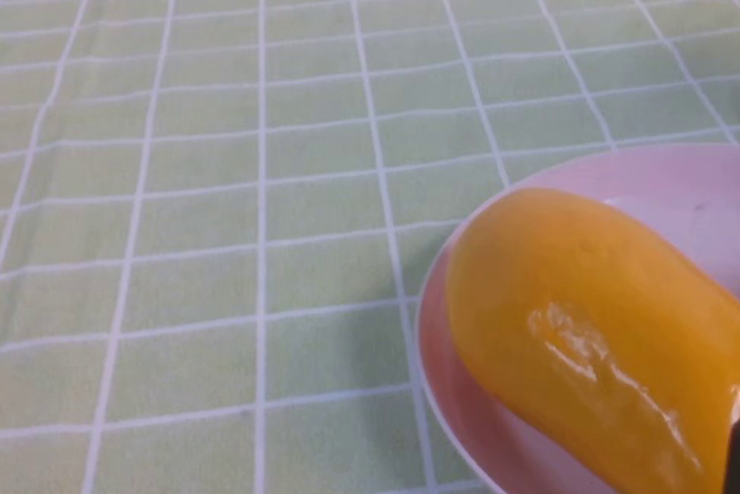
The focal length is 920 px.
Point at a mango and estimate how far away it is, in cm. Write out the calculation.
Pixel: (584, 321)
Opposite edges: (548, 435), (684, 256)
Size in pixels = sqrt((684 - 548)**2 + (435 - 256)**2) = 225 px
Actual size ~ 6.2 cm
Distance = focal length * actual size / size in pixels = 920 * 6.2 / 225 = 25.4 cm
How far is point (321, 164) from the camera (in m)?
0.383
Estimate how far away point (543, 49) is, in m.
0.444
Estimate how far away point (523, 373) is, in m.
0.240
